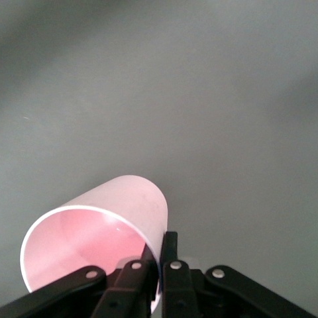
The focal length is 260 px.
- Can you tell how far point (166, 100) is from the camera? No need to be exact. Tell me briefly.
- About 529 mm from the camera.
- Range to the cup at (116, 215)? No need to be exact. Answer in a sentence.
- The cup at (116, 215) sits about 126 mm away.
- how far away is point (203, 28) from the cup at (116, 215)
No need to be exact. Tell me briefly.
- ~450 mm
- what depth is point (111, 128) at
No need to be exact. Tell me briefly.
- Maybe 567 mm.
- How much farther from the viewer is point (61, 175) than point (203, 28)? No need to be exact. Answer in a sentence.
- Point (61, 175) is 156 mm farther back.
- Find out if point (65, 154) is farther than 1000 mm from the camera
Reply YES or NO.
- NO.
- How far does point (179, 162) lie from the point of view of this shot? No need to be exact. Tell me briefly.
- Roughly 575 mm from the viewpoint.
